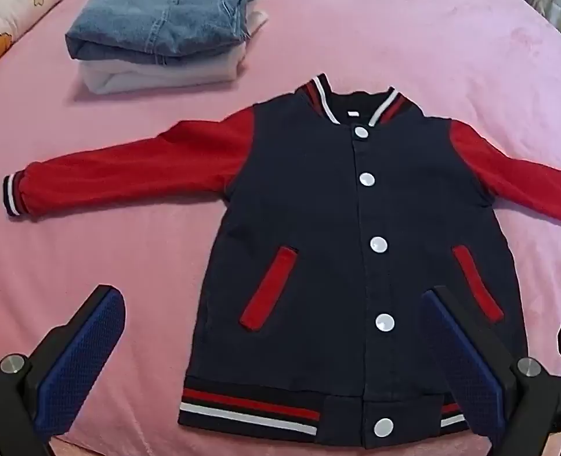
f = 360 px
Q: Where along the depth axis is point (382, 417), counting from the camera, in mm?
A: 252 millimeters
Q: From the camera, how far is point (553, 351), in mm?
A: 272 millimeters
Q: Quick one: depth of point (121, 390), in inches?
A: 10.6 inches
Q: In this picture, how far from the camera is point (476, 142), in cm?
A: 40.3 centimeters
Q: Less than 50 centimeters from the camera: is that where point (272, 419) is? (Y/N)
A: Y
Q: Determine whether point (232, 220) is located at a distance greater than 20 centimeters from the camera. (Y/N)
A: Y
